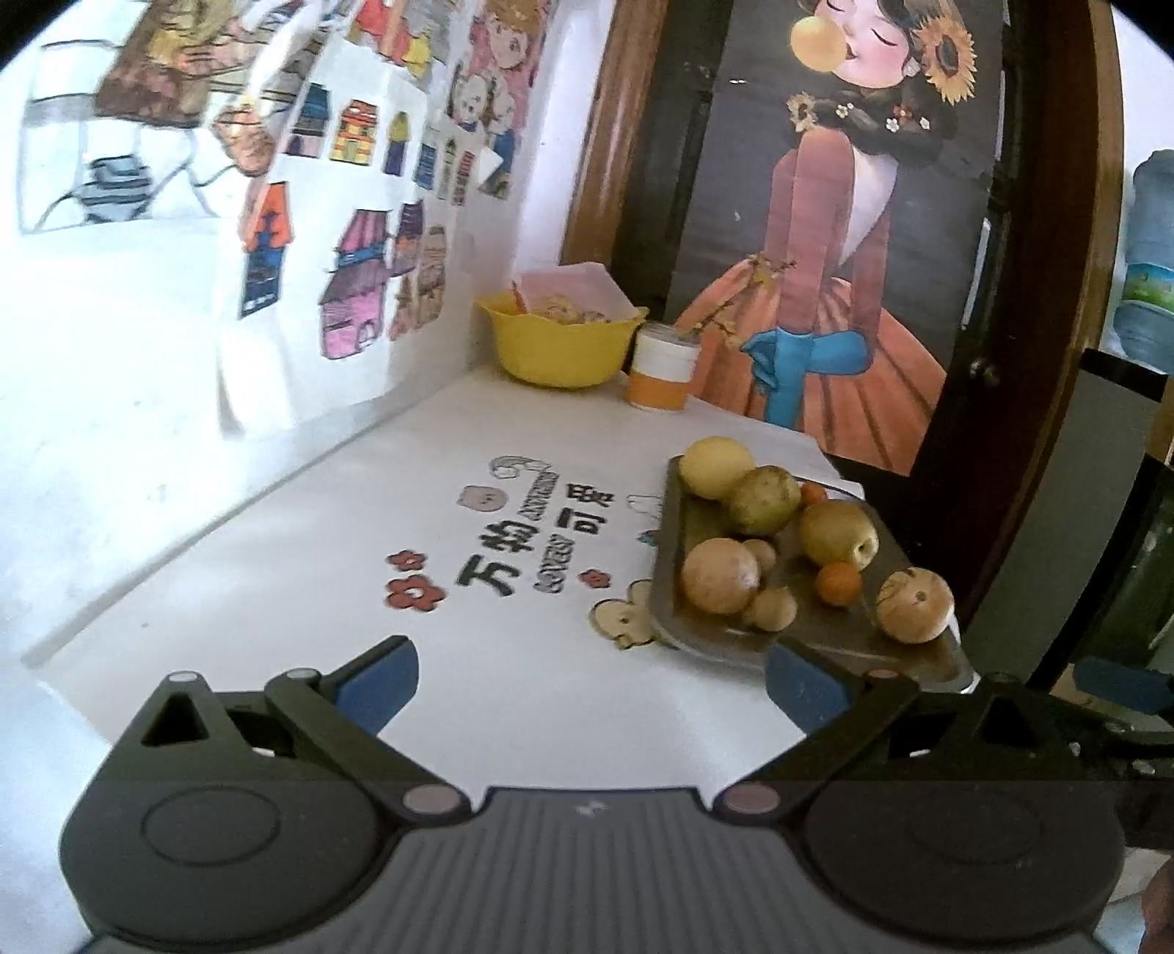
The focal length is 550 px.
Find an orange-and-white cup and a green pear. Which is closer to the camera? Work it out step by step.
Orange-and-white cup: pixel (661, 366), depth ≈ 65.1 cm
Green pear: pixel (761, 500), depth ≈ 39.0 cm
Depths: 39.0 < 65.1
Closer to the camera: green pear
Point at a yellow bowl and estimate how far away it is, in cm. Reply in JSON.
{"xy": [557, 351], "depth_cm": 62.1}
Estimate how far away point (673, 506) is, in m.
0.405
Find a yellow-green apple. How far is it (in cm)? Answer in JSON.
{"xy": [836, 533], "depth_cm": 35.6}
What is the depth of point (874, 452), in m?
1.017
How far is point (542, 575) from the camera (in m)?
0.310
